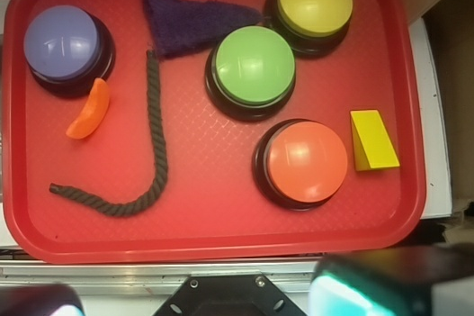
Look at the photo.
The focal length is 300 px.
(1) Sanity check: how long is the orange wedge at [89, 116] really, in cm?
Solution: approximately 5.7 centimetres
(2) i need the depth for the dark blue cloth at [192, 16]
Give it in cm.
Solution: approximately 27.8 centimetres
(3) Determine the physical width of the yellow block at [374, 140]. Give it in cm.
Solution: approximately 3.7 centimetres
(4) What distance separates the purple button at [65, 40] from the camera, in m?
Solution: approximately 0.249 metres
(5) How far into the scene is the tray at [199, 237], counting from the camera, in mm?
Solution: approximately 283 millimetres
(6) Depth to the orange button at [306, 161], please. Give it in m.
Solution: approximately 0.254 metres
